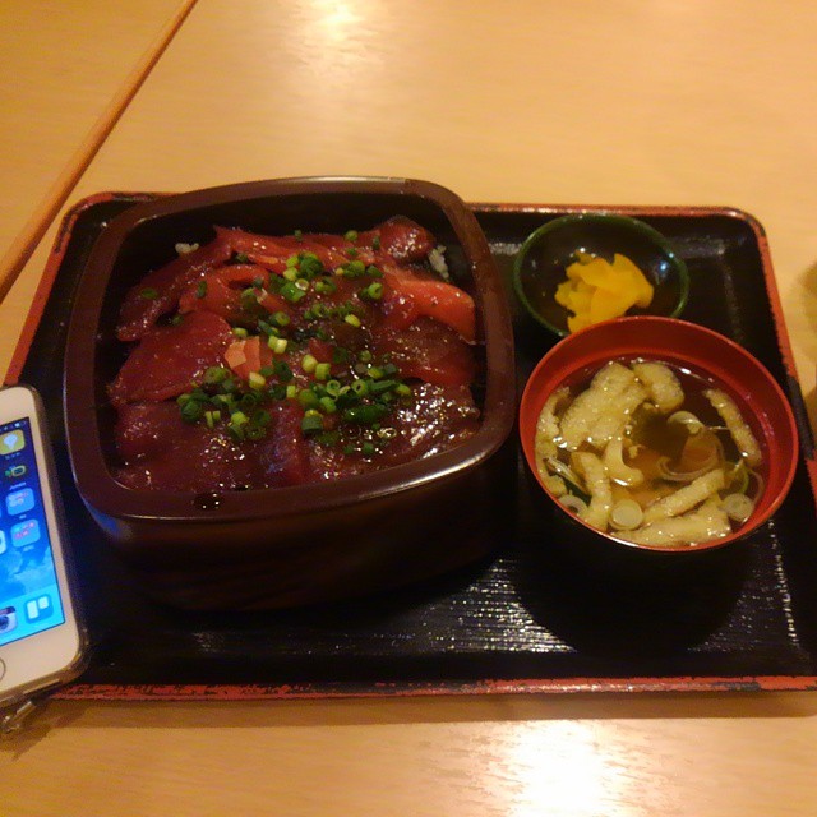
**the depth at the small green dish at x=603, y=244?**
47.3 centimetres.

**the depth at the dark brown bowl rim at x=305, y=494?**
34.9 centimetres.

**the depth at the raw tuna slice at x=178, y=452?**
38.3 centimetres.

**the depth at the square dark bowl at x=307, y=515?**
34.9 centimetres.

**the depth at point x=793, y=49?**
58.4 centimetres.

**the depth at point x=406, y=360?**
40.4 centimetres.

